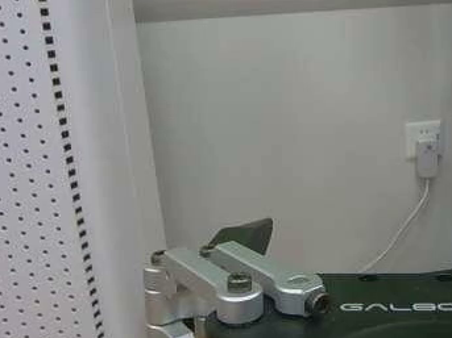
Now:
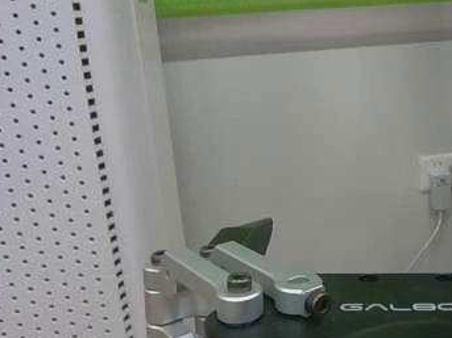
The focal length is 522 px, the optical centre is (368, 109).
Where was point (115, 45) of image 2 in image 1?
out of view
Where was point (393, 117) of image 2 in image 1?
[378, 83]
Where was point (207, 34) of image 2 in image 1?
out of view
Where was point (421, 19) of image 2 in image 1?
out of view
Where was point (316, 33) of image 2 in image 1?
out of view
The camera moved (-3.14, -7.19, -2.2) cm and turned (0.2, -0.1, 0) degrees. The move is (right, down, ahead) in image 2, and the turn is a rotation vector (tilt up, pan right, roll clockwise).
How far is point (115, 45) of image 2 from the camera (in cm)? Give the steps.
Same point in image 1: out of view, so can't triangulate
Depth by eye ≈ 55.0 cm
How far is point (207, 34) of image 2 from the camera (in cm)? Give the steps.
Same point in image 1: out of view, so can't triangulate
Depth by eye ≈ 103.9 cm
